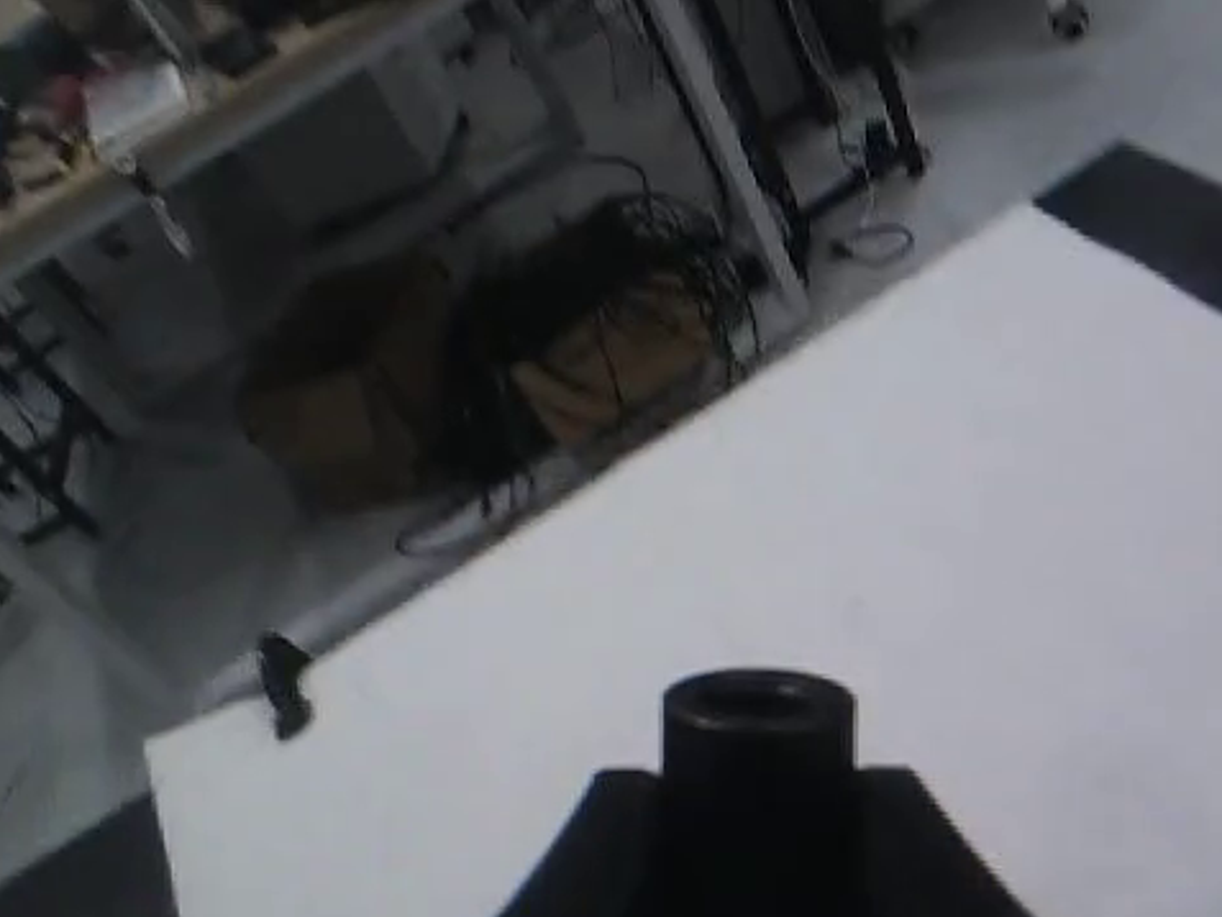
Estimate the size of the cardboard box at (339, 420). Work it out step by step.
Physical size ≈ 44.4 cm
Edge pixels: (334, 508), (350, 273)
Size in pixels = sqrt((350 - 334)^2 + (508 - 273)^2) = 236 px
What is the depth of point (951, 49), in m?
2.513
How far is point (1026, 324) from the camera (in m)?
0.694
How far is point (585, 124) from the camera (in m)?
2.949
